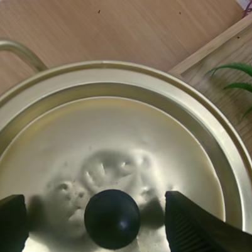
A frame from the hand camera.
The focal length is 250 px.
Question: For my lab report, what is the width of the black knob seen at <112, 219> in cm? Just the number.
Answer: 2.4

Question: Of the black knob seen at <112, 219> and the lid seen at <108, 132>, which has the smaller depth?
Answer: black knob

